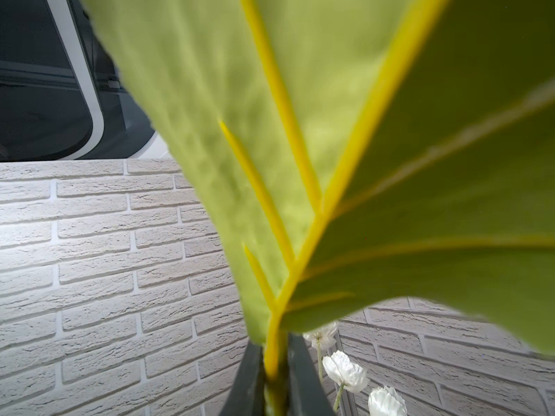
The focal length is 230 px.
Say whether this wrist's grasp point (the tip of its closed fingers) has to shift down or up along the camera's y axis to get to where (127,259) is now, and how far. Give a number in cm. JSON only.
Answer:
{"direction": "down", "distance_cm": 7.1}

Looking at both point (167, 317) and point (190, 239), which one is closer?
point (167, 317)

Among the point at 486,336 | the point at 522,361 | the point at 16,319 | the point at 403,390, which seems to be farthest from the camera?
the point at 403,390

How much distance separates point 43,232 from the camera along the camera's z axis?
526 millimetres

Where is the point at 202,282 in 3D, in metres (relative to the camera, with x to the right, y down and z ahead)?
(-0.210, 0.191, 0.652)

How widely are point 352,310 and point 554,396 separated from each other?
55.0 centimetres

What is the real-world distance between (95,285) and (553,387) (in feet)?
2.862

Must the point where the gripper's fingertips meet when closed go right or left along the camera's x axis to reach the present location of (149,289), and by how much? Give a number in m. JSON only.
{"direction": "left", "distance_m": 0.323}

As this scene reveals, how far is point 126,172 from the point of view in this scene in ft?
2.065

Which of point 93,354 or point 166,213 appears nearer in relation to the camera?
point 93,354

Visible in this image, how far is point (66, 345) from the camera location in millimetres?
501

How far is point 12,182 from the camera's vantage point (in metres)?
0.524

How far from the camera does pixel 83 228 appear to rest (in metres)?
0.559

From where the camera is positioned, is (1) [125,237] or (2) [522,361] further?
(1) [125,237]

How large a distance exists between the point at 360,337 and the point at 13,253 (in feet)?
2.877

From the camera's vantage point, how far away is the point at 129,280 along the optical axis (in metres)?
0.576

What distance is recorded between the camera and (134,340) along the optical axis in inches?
21.75

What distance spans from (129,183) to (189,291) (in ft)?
1.036

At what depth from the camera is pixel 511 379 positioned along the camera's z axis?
40.7 centimetres

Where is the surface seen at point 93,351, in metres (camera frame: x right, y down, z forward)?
(-0.404, 0.295, 0.517)

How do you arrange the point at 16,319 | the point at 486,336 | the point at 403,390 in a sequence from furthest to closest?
1. the point at 403,390
2. the point at 16,319
3. the point at 486,336

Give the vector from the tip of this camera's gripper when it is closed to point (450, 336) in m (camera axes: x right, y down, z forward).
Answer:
(0.355, 0.197, 0.389)

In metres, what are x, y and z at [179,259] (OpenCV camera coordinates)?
(-0.267, 0.129, 0.639)

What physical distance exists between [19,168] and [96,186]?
0.495 feet

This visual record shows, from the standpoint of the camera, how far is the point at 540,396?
37.9 cm

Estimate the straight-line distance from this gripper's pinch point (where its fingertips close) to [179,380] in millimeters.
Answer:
634

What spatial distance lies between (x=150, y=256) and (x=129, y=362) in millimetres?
223
